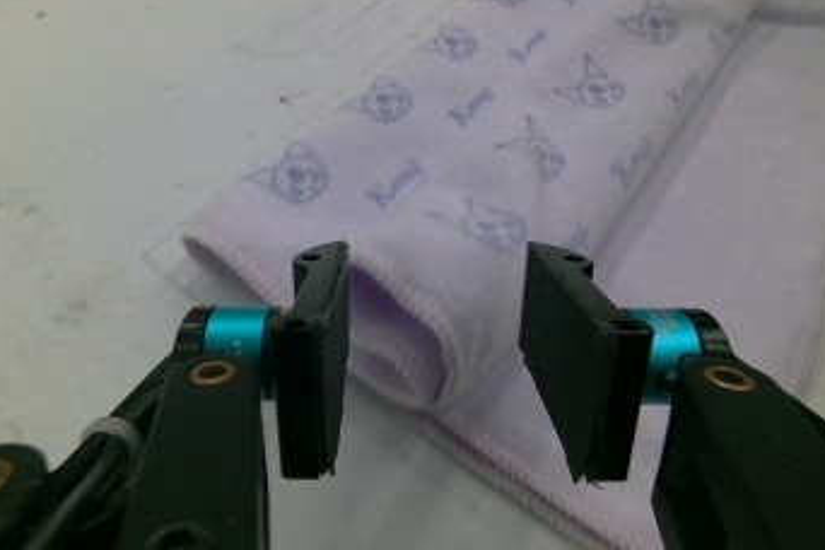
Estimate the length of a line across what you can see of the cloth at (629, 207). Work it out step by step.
Physical size ≈ 19.1 cm
Edges: (420, 49), (814, 347)
Apparent size = sqrt((814 - 420)^2 + (347 - 49)^2) = 494 px
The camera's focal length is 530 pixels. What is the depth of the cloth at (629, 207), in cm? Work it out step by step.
Distance = focal length * physical size / apparent size = 530 * 19.1 / 494 = 20.5 cm
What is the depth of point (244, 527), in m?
0.047
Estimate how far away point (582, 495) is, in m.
0.151
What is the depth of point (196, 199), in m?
0.210
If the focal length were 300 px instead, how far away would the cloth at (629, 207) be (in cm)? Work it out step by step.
Distance = focal length * physical size / apparent size = 300 * 19.1 / 494 = 11.6 cm
